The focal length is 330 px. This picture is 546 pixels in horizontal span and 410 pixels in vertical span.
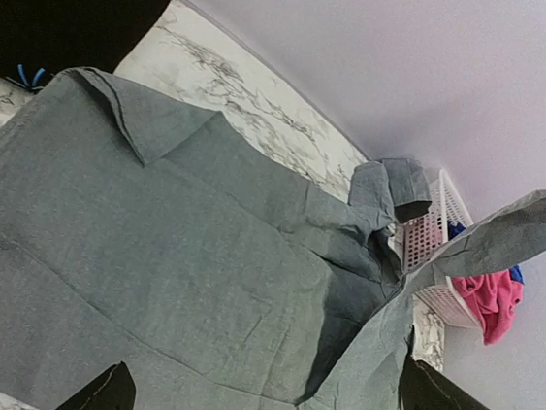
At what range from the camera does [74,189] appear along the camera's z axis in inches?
9.20

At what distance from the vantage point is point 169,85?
1.089 feet

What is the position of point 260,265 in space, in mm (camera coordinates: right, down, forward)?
(-13, 65, 347)

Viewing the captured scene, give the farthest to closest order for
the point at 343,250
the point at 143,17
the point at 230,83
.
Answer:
the point at 343,250, the point at 230,83, the point at 143,17

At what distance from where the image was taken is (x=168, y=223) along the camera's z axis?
288mm

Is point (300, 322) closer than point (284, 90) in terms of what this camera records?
Yes

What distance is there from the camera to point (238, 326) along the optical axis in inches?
11.96

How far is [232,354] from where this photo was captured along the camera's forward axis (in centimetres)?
28.9

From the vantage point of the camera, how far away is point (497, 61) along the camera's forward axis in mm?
391

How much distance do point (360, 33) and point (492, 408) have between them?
785 millimetres

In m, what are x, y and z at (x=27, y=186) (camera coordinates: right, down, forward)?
(-0.192, -0.017, 0.207)

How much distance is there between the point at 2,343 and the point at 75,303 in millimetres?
67

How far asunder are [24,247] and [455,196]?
744 millimetres

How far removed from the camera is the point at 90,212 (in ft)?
0.786

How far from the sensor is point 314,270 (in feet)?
1.325

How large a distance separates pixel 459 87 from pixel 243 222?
40.7cm

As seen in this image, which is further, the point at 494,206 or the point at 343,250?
the point at 494,206

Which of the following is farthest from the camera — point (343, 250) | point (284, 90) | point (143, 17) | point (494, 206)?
point (494, 206)

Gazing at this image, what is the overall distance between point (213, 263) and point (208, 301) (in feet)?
0.122

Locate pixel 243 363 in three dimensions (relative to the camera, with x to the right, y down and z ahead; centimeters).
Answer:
(-2.8, 15.5, 29.4)

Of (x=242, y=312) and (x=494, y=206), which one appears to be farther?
(x=494, y=206)

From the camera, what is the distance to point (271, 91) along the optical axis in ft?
1.486

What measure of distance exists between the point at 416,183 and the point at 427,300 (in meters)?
0.235
